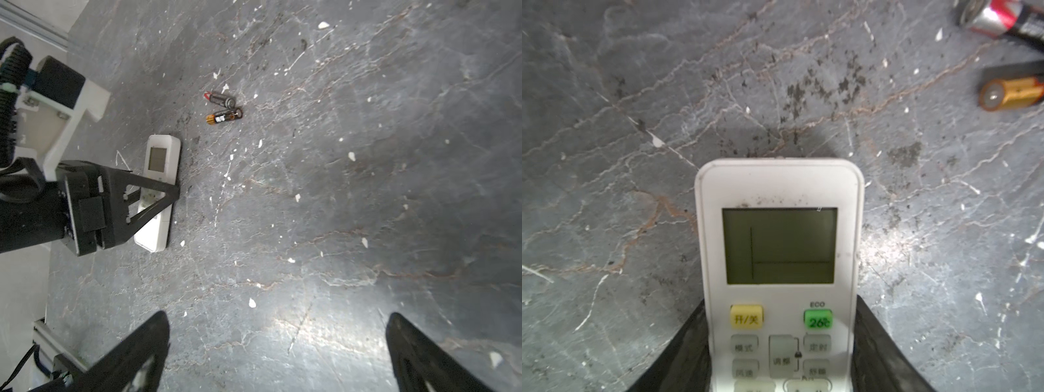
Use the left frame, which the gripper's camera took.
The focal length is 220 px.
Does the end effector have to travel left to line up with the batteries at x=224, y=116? yes
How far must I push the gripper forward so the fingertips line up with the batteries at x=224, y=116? roughly 16.9 cm
